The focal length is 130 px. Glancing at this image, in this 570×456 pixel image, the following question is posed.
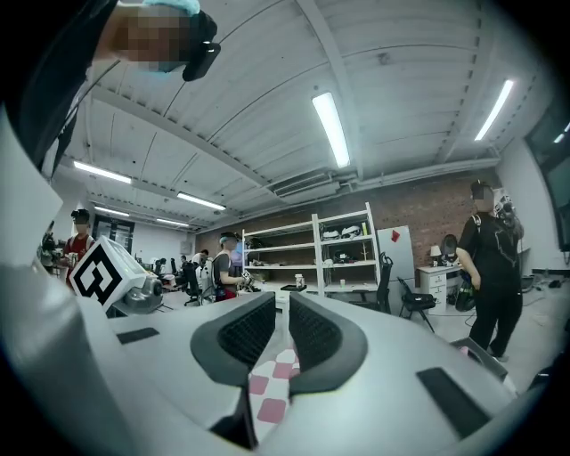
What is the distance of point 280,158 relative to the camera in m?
2.327

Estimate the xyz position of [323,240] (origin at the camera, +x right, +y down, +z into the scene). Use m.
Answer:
(0.783, 0.261, 2.620)

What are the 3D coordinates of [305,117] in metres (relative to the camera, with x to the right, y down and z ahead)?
(0.287, -1.462, 1.497)

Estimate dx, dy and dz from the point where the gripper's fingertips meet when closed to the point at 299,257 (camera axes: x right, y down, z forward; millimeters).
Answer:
(397, 736, 3270)

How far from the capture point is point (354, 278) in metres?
2.600

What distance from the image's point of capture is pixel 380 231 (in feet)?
6.575

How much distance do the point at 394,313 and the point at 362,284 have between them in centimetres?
77.0

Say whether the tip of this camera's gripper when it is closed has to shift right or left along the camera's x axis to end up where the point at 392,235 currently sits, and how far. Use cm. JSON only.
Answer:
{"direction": "right", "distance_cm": 178.9}

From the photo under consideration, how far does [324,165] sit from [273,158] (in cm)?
96.8

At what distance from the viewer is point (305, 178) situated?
9.025ft

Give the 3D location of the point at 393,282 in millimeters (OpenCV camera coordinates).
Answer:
(1768, 909, 1755)

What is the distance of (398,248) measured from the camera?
1.797 meters

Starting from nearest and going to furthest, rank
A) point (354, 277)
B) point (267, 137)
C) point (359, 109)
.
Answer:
point (359, 109)
point (267, 137)
point (354, 277)

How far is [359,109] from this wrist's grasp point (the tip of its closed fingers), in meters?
2.237

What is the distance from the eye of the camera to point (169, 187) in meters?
2.795

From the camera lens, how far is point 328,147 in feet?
6.691

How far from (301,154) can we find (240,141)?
3.492 feet

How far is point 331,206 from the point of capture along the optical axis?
10.606 feet

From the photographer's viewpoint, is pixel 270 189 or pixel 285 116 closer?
pixel 285 116

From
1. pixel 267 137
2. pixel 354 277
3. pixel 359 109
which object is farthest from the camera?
pixel 354 277

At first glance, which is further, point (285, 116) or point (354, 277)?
point (354, 277)

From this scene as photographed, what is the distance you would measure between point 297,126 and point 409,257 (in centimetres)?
263.6

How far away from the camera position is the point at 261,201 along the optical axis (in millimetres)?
4156

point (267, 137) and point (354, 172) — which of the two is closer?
point (267, 137)

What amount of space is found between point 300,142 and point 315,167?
2.159ft

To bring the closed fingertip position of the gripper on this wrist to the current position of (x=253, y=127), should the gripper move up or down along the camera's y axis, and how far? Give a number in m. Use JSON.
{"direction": "up", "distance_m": 1.455}

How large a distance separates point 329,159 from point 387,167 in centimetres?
147.2
